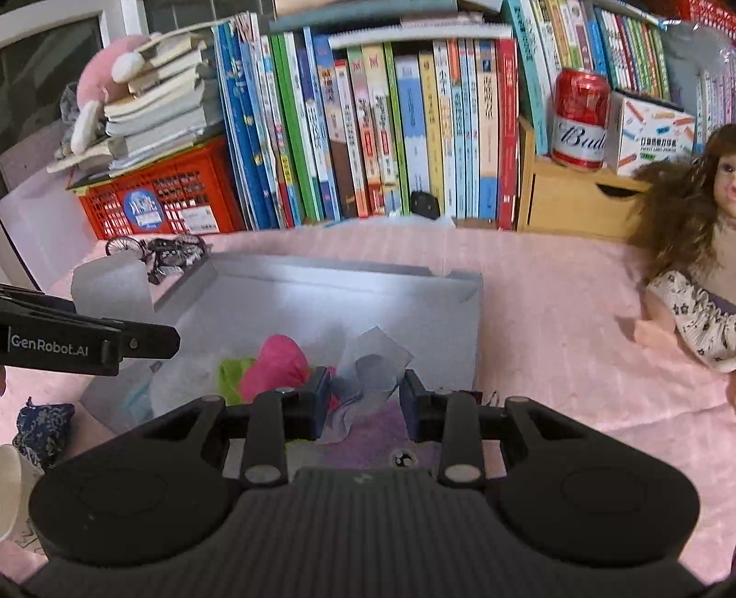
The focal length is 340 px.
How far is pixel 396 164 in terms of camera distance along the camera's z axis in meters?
0.411

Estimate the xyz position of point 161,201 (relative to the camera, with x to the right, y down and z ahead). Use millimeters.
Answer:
(-313, -140, 451)

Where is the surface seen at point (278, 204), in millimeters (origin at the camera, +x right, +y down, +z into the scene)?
(-116, -119, 444)

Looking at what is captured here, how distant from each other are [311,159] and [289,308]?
0.210 m

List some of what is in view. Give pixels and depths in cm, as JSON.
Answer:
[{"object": "pink soft toy", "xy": [276, 364], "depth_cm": 17.4}, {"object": "wooden drawer", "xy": [580, 203], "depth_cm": 33.9}, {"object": "red can", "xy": [581, 120], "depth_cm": 27.4}, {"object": "purple plush", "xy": [382, 442], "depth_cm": 17.5}, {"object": "pink cloth", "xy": [552, 322], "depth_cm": 26.9}, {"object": "crumpled translucent plastic wrap", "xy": [373, 368], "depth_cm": 12.8}]

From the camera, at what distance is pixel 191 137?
0.351 metres

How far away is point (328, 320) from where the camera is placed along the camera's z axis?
0.992 feet

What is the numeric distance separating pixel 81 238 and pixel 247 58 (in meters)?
0.493

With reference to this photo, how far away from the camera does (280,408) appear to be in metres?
0.083

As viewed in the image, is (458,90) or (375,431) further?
(458,90)

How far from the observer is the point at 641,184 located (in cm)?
29.2

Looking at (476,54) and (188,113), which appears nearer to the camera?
(476,54)

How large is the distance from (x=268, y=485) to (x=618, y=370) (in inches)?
10.99

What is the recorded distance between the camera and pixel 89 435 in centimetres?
22.1

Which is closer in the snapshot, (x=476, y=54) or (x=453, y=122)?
(x=476, y=54)

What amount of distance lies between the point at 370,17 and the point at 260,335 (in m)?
0.357

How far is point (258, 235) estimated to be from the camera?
1.462 ft

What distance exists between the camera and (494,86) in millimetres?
318
